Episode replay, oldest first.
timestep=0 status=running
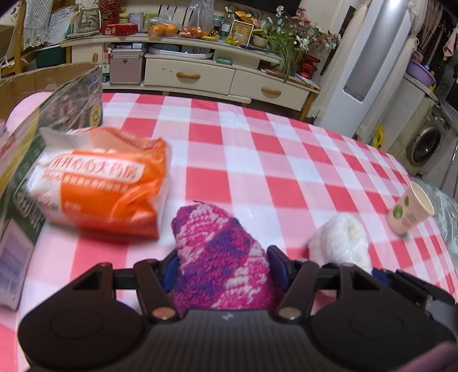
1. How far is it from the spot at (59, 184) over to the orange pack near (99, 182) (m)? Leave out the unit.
0.035
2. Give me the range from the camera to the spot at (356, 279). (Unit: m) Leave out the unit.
0.078
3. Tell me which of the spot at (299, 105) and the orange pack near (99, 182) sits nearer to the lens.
orange pack near (99, 182)
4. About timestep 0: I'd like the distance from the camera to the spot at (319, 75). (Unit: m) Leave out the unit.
1.248
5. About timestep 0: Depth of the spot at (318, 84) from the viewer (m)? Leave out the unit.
1.239
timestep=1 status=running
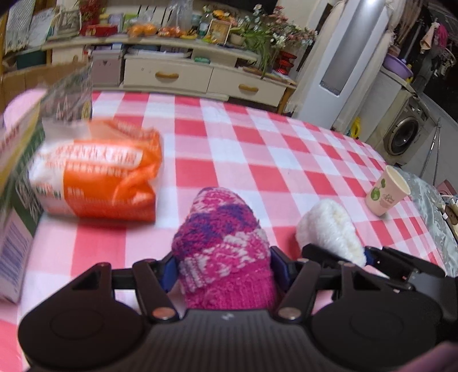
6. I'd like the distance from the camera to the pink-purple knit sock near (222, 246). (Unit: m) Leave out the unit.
0.117
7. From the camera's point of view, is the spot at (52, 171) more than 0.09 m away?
yes
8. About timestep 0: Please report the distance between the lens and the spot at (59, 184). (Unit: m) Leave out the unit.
0.119
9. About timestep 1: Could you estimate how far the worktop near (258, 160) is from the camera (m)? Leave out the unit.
0.302
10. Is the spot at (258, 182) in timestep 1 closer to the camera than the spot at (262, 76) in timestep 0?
yes
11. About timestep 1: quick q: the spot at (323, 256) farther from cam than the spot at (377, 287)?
yes
